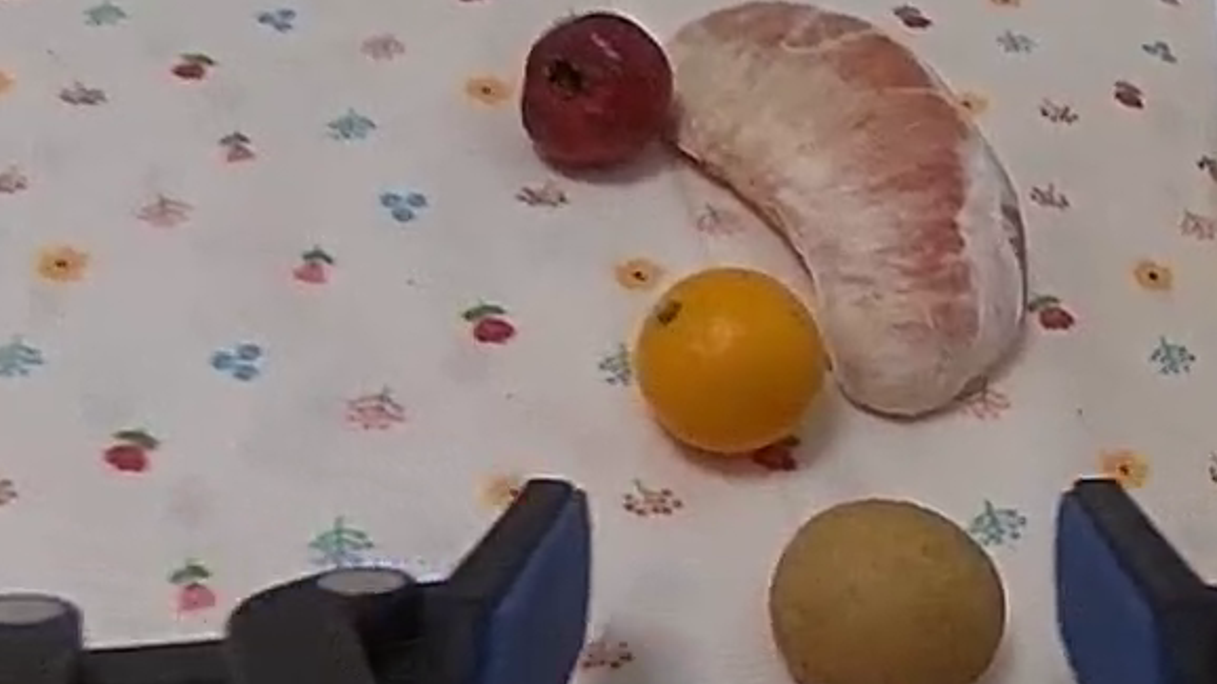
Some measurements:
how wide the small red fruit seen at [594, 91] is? 1.0 inches
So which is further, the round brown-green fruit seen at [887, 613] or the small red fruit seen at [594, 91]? the small red fruit
